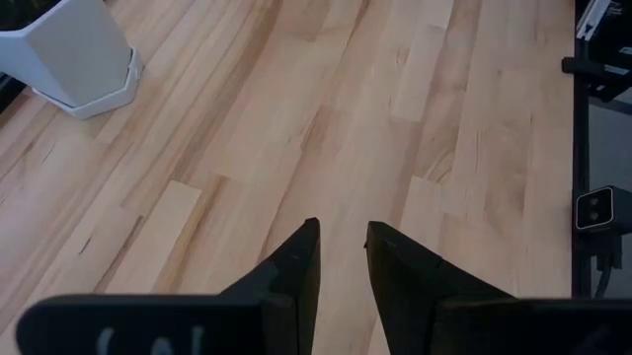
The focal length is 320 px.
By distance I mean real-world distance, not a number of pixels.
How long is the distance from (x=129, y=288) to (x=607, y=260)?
50.3cm

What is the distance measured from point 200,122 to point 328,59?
0.666ft

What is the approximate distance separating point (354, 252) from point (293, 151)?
0.477ft

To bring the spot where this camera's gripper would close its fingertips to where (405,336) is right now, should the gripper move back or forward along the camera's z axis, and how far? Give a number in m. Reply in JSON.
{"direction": "back", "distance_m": 0.035}

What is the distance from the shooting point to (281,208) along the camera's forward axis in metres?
0.374

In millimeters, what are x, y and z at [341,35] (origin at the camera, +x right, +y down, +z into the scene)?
(36, -224, 489)

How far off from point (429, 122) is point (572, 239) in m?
0.217

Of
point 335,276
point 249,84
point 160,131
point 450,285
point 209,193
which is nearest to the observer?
point 450,285

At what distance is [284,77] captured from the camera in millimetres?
452

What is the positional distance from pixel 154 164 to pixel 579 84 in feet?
1.980

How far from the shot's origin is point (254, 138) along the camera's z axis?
0.410m

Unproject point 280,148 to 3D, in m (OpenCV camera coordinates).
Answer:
(-0.047, -0.041, 0.406)

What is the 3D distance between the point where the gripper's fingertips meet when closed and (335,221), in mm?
262

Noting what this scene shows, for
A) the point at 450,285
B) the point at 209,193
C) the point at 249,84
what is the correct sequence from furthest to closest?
1. the point at 249,84
2. the point at 209,193
3. the point at 450,285

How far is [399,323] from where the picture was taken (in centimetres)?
7.7

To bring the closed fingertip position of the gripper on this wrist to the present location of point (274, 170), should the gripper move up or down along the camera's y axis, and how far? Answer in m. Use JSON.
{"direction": "up", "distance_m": 0.032}

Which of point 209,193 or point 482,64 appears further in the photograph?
point 482,64

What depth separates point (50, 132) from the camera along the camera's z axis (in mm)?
404

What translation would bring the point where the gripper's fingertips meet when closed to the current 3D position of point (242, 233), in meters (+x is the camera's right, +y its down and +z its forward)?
(-0.095, 0.040, 0.251)

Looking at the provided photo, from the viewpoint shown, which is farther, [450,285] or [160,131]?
[160,131]

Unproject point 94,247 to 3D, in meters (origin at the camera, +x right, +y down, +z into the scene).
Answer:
(-0.246, 0.073, 0.349)

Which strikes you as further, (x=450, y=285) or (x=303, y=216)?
(x=303, y=216)

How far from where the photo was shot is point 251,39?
479 millimetres

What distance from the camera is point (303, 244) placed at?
0.083 meters

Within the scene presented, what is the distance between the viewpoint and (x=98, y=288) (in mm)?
332

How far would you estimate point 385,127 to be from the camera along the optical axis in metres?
0.424

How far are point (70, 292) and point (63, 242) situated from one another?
58 mm
